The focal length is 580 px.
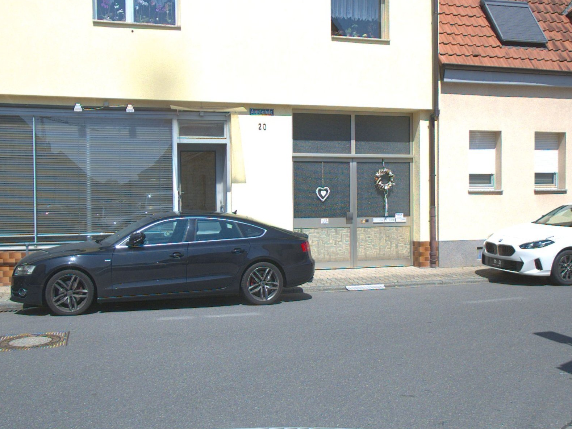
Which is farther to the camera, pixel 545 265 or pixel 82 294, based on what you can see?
pixel 545 265

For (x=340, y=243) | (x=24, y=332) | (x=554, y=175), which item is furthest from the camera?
(x=554, y=175)

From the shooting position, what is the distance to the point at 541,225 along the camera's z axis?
11.6m

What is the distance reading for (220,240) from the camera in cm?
880

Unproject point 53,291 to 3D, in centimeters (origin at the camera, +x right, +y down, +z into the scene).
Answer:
(-320, 102, 799)

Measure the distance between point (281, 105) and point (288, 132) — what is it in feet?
1.77

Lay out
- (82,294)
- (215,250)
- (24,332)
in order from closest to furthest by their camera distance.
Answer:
1. (24,332)
2. (82,294)
3. (215,250)

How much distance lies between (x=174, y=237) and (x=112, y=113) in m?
2.81

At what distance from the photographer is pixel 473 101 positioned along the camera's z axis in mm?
13135

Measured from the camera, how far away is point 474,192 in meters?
13.2

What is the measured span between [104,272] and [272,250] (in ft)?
8.15

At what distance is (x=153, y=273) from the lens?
8.40 meters

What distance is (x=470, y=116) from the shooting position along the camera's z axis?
42.9 ft

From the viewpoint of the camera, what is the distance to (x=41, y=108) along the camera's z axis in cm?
1065

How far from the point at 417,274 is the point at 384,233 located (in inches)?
47.6

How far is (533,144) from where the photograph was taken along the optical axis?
1358 cm

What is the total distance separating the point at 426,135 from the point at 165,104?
223 inches

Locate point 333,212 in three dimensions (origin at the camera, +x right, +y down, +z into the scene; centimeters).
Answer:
(101, -5, 1262)

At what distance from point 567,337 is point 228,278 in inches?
177

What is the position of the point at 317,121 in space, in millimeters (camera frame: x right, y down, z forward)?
(671, -1886, 12442)

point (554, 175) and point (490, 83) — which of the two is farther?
point (554, 175)

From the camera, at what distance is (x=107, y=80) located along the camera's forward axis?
424 inches
